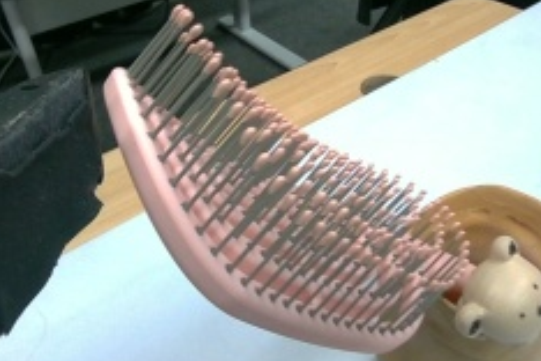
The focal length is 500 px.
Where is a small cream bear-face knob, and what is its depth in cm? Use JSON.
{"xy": [505, 304], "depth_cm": 15.7}
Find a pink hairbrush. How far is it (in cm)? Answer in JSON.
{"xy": [232, 183], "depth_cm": 10.4}
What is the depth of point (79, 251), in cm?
30.5
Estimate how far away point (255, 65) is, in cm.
171.8
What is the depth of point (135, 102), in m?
0.094
